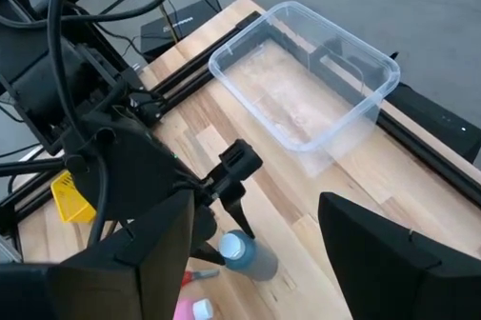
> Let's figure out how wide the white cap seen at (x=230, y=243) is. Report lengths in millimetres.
Approximately 31 mm
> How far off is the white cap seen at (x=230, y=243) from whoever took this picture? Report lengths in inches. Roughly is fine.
Approximately 14 in
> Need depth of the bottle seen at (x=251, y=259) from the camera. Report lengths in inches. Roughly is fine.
Approximately 15 in
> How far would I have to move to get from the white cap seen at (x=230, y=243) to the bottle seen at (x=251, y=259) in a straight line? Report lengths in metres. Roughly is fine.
Approximately 0.03 m
